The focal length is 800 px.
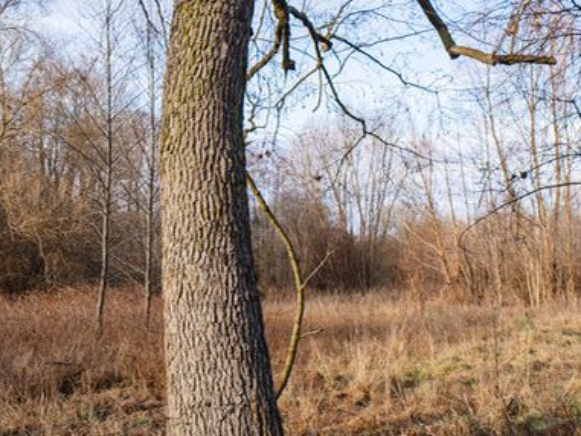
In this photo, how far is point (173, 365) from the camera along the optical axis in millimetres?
3524

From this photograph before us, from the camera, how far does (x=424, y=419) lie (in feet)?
21.2

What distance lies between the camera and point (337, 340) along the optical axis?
1060 cm

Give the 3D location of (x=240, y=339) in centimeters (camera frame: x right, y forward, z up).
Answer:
(-22, 349, -53)

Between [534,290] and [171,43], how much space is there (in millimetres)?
13916

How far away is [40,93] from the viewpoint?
10.8 meters

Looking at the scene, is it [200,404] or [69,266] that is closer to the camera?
[200,404]

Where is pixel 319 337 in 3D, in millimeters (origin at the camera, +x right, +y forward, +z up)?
(351, 10676, -1570)

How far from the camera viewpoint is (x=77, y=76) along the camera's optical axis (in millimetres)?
11030

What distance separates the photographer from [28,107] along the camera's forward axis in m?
12.1

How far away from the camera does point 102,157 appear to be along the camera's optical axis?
10.4m

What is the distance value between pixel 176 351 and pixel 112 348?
5.77 m

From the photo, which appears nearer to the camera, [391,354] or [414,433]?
[414,433]

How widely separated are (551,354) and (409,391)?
253cm

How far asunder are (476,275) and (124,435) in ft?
41.4

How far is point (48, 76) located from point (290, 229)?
11.4 m

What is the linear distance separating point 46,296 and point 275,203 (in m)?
10.5

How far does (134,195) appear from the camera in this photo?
11537mm

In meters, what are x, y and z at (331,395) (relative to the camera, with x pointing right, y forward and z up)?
(0.35, 7.38, -1.61)

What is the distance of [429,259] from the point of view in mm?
19306

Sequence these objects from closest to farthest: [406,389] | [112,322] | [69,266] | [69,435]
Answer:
1. [69,435]
2. [406,389]
3. [112,322]
4. [69,266]

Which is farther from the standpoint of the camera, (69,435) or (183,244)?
(69,435)

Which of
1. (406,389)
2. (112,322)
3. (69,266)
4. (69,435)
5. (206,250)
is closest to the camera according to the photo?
(206,250)
